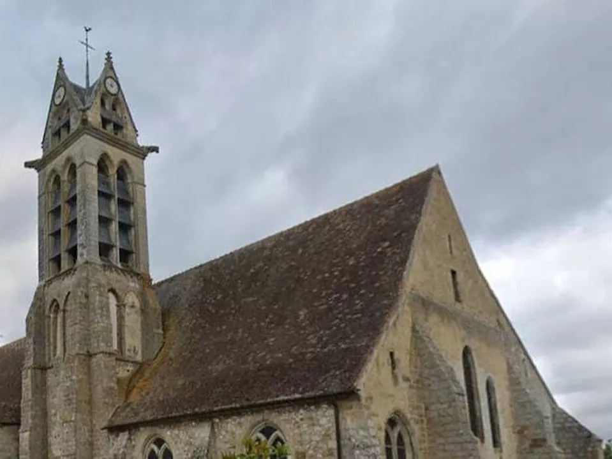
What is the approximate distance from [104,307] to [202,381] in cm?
632

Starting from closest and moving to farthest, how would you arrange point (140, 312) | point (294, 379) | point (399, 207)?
point (294, 379) → point (399, 207) → point (140, 312)

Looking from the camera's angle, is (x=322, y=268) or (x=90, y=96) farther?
(x=90, y=96)

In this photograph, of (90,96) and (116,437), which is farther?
(90,96)

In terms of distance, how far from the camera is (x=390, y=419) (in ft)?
61.3

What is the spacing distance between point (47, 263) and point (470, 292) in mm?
16594

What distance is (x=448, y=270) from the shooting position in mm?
22787

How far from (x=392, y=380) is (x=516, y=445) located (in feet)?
20.6

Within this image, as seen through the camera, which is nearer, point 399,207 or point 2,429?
point 399,207

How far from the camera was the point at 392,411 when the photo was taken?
18.5 metres

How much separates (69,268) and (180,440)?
31.0 ft

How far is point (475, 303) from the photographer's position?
24.0 meters

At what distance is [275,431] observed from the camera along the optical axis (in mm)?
19280

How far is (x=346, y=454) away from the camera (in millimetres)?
17428

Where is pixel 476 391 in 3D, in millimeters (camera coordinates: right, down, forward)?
(4923, 4672, 21843)

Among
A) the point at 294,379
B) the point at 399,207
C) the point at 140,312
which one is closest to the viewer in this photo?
the point at 294,379

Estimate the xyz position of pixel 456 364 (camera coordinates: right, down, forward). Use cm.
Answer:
(430, 385, 2157)

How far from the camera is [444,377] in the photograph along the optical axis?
63.4 ft

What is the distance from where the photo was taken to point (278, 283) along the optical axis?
24312mm

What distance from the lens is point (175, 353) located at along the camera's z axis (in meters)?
25.7

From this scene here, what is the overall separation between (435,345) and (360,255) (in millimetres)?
3549

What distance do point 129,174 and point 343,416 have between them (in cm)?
1666

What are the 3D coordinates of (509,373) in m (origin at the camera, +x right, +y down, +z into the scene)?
(6.45, 4.57, 23.98)
